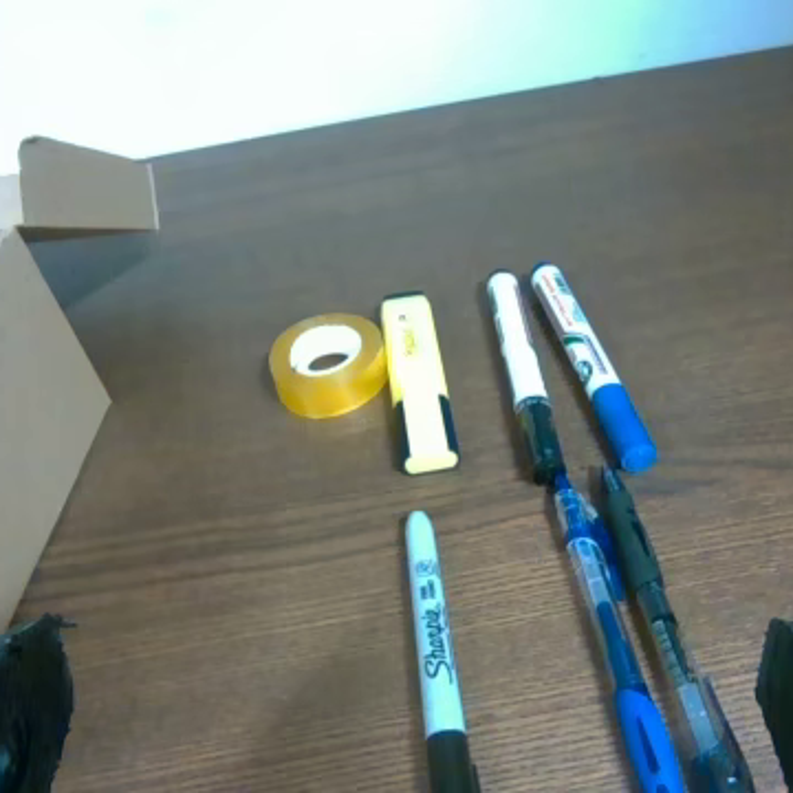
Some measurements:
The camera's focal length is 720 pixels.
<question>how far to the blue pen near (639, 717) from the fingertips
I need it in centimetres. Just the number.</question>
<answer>14.8</answer>
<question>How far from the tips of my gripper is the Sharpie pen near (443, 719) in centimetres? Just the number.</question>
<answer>13.8</answer>
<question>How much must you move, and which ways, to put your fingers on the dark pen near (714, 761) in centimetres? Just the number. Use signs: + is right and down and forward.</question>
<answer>8.4, 10.9, 7.0</answer>
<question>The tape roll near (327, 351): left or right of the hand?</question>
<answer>left</answer>
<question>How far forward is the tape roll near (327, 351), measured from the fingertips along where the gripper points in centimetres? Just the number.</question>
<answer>25.3</answer>
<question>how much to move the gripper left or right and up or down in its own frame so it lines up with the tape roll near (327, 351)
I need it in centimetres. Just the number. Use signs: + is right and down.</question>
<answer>-4.7, 5.5</answer>
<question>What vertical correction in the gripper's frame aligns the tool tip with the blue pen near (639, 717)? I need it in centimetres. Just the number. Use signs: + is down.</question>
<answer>10.5</answer>
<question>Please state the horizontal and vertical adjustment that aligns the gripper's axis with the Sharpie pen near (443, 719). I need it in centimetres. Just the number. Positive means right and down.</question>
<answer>0.7, 10.9</answer>
